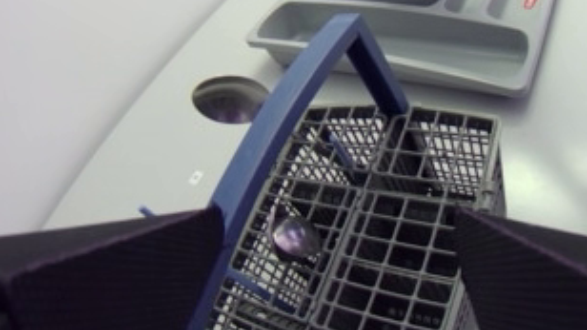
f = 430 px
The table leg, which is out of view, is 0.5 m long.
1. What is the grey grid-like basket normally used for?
It is normally used to hold cutlery while it is washed in a dishwasher.
2. What's the camera depth reading for the spoon near (296, 239) (metres)? Round it.
Depth: 0.24 m.
3. please estimate depth for the spot at (559, 109)
Give it in metres. Round it.
Estimated at 0.35 m.
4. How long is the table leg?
0.5 m
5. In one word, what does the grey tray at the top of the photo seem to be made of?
Plastic
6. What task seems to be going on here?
Sorting cutlery from a dishwasher basket
7. In three-dimensional space, how far apart are the spot at (94, 172) and the spot near (281, 113) (metres)? Round it.
Roughly 0.56 m.
